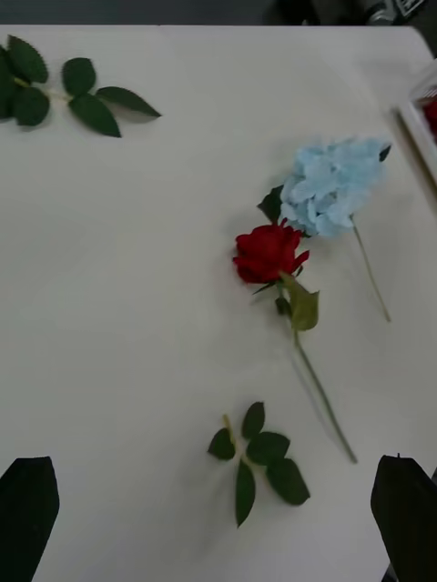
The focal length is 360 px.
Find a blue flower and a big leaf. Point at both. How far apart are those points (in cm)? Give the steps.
Blue flower: pixel (323, 191), depth ≈ 43.4 cm
Big leaf: pixel (287, 479), depth ≈ 36.6 cm
Gap in the image plane ≈ 32.2 cm
Depth gap = 43.4 - 36.6 = 6.8 cm
Straight-line distance = sqrt(gap in the image plane^2 + depth gap^2) = sqrt(32.2^2 + 6.8^2) = 32.9 cm
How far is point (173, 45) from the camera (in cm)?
46.3
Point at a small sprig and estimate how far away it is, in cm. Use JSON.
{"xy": [268, 453], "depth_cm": 36.7}
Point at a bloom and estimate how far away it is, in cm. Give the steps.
Pixel: (259, 255)
Opposite edges: (237, 266), (299, 240)
Apparent span = sqrt((299 - 237)^2 + (266 - 240)^2) = 67 px
True span ≈ 7.6 cm
Distance from the camera = focal length * true span / apparent span = 360 * 7.6 / 67 = 40.8 cm
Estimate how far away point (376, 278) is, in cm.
55.7
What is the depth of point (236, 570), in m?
0.325
